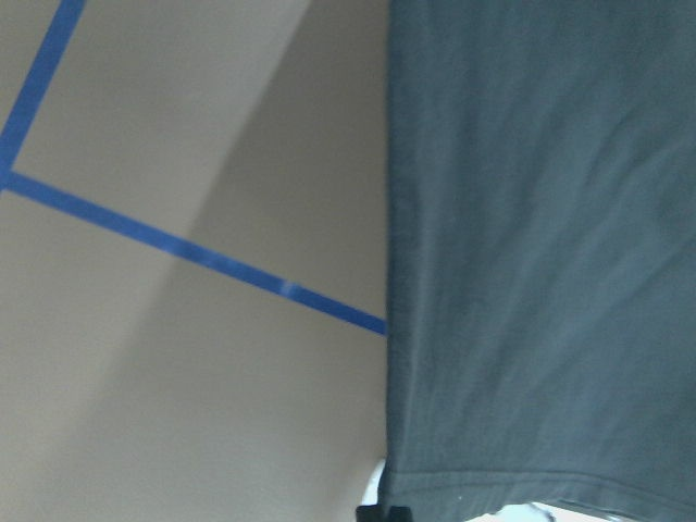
The depth of point <187, 91> is 26.2 cm.
Point <60, 452> sits 26.6 cm from the camera.
The distance of point <60, 452> from point <248, 211> is about 16.2 cm.
The distance from the camera to point <542, 79> comes out to 27.1 cm.
